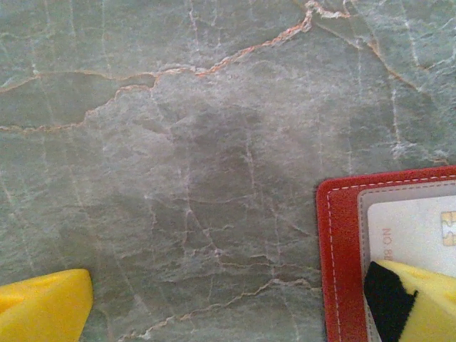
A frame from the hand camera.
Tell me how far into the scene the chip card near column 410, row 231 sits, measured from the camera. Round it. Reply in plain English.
The chip card near column 410, row 231 is at a depth of 4 inches.
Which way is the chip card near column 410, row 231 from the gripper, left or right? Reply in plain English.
To line up with the chip card near column 410, row 231, the gripper must shift right.
